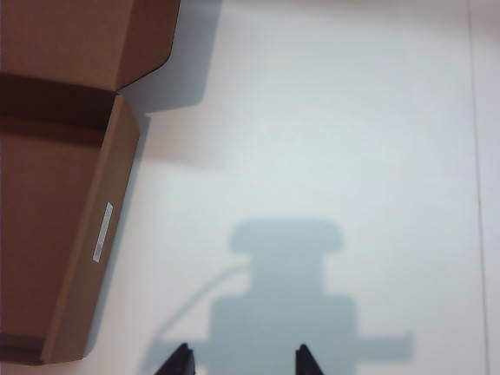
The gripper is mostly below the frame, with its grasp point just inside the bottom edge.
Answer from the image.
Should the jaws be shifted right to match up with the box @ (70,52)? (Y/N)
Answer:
N
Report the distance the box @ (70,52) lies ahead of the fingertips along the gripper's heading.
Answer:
Roughly 0.244 meters.
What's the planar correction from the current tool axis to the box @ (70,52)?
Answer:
0.153 meters to the left, 0.026 meters up.
